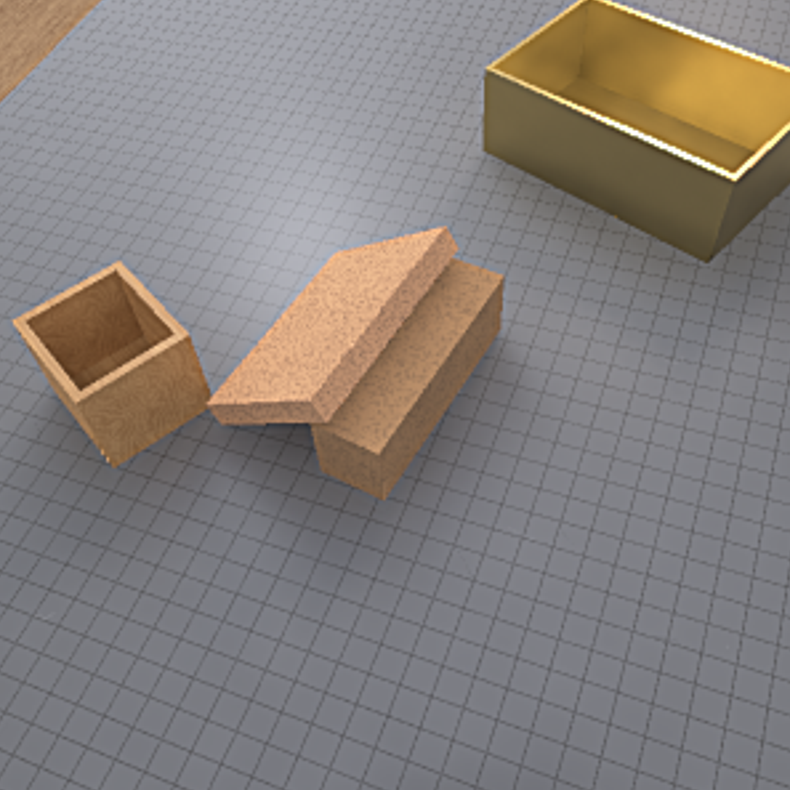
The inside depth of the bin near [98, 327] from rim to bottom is 2 in.
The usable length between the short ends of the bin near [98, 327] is 3 in.
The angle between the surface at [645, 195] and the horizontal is 90°.
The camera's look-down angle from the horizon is 51°.
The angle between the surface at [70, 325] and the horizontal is 90°.
